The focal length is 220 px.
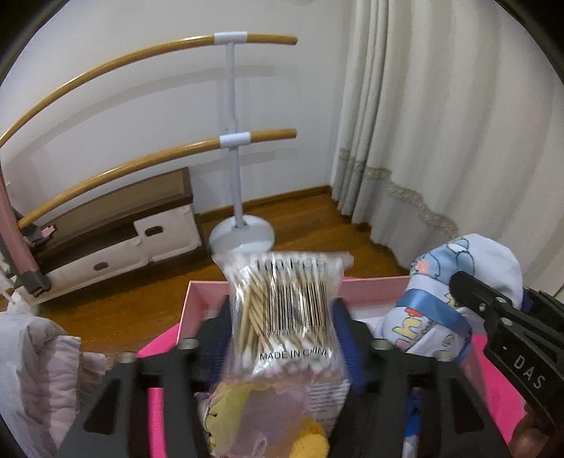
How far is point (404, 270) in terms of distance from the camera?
1.185m

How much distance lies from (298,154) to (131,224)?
1035 millimetres

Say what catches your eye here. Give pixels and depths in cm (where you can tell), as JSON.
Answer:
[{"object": "blue ribbon", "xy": [434, 310]}, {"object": "pink box", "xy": [197, 299], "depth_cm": 27.5}]

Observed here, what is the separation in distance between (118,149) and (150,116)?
0.226 metres

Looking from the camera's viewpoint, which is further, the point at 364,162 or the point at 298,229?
the point at 298,229

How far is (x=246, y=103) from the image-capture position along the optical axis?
3.186 ft

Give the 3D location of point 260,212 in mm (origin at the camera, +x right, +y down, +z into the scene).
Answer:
(-113, -212, 1520)

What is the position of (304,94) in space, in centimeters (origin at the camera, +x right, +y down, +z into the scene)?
(14.9, -83.1, 104.6)

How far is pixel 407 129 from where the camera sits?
810 millimetres

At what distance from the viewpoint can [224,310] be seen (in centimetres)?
9.8

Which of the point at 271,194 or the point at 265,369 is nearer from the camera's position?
the point at 265,369

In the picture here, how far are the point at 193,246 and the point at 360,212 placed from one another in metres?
0.952

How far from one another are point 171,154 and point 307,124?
2.670ft

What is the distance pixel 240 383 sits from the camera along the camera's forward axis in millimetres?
85

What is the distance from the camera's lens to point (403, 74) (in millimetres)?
663

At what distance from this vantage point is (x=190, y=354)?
0.068 metres

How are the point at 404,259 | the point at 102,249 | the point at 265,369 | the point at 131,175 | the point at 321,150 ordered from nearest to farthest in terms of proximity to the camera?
the point at 265,369 → the point at 102,249 → the point at 131,175 → the point at 404,259 → the point at 321,150

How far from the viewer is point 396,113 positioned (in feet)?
2.687
